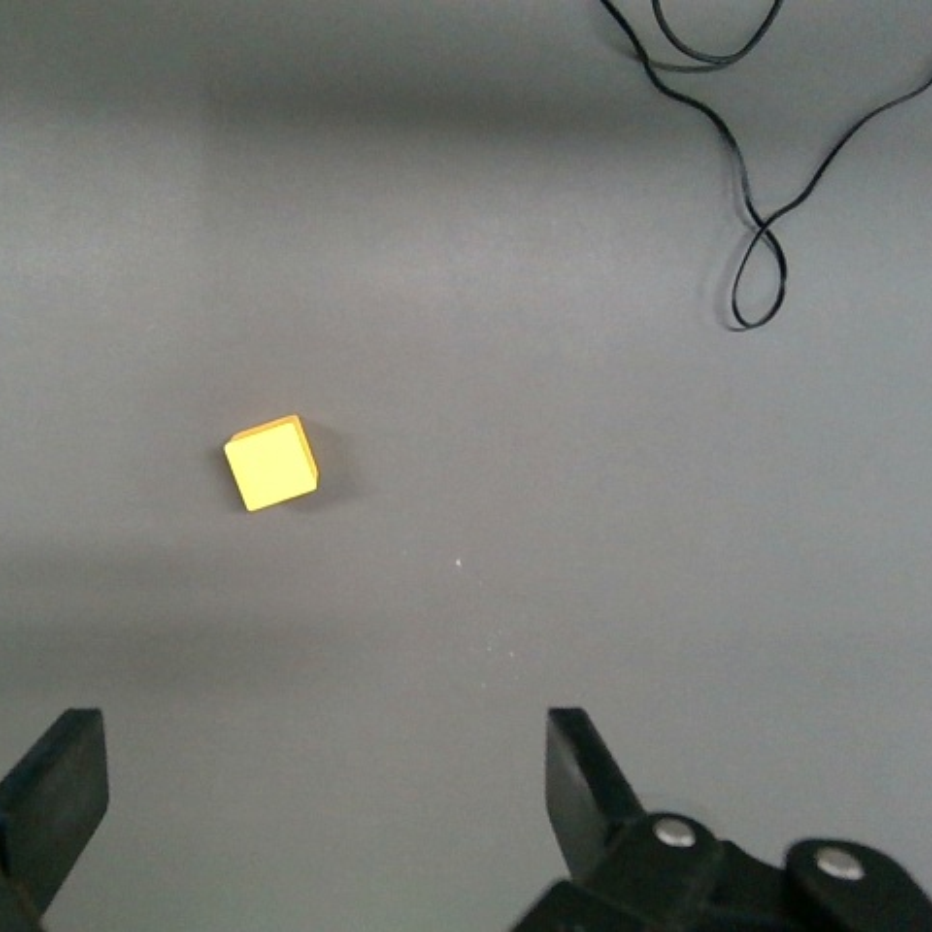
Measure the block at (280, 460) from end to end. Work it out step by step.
Physical span ≈ 5.4 cm
Edge pixels: (235, 476), (310, 450)
Apparent span = √((310 - 235)² + (476 - 450)²) = 79 px
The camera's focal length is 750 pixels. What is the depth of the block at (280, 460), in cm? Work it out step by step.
Distance = focal length · physical span / apparent span = 750 · 5.4 / 79 = 51.3 cm
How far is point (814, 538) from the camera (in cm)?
58.4
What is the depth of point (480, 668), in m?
0.59
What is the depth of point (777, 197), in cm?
54.1
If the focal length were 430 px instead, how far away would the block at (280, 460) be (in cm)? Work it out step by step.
Distance = focal length · physical span / apparent span = 430 · 5.4 / 79 = 29.4 cm
